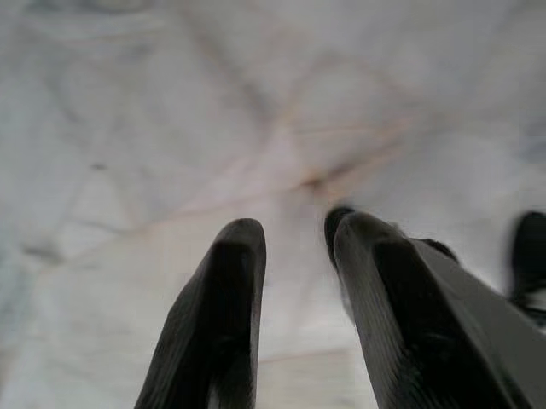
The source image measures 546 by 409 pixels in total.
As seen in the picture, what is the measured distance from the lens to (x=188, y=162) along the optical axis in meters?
0.74

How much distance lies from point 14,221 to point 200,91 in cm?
55.4

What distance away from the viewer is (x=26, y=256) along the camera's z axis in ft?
2.74

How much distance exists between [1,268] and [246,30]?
817 mm

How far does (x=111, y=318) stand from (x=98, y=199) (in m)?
0.27

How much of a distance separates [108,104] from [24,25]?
0.923 feet

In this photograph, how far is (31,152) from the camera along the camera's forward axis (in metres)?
0.81

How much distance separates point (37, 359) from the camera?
0.86 meters

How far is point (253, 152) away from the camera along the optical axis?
691 millimetres

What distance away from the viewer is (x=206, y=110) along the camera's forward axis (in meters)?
0.73

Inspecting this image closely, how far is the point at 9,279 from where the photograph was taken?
2.789ft

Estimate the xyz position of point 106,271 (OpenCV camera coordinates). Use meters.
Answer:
(-0.389, 0.151, 0.792)

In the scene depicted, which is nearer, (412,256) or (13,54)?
(412,256)

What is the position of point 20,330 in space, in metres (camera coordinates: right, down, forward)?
(-0.635, 0.309, 0.858)

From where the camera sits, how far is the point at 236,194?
2.300 ft

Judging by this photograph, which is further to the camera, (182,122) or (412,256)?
(182,122)

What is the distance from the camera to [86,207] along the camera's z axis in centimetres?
79.1

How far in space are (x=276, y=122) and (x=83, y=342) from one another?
2.246ft

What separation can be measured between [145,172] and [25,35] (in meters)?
0.43

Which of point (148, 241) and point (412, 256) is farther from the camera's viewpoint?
point (148, 241)

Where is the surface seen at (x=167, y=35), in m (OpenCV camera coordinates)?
(-0.236, -0.365, 0.746)
